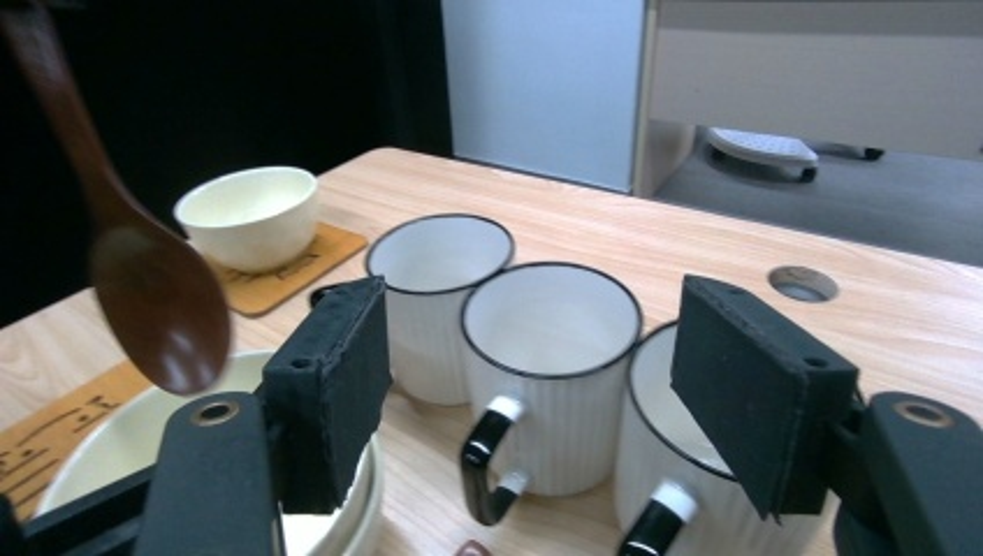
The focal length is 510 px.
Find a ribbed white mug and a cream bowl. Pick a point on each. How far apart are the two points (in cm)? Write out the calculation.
Ribbed white mug: at (550, 318), depth ≈ 28.2 cm
Cream bowl: at (246, 200), depth ≈ 50.2 cm
Difference in the image plane ≈ 29.5 cm
Depth difference = 50.2 − 28.2 = 22.0 cm
Straight-line distance = √(difference in the image plane² + depth difference²) = √(29.5² + 22.0²) = 36.8 cm
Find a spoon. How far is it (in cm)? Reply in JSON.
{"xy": [168, 355], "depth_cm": 17.9}
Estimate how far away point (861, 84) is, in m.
1.194
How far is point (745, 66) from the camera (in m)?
1.317
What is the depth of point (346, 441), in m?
0.075
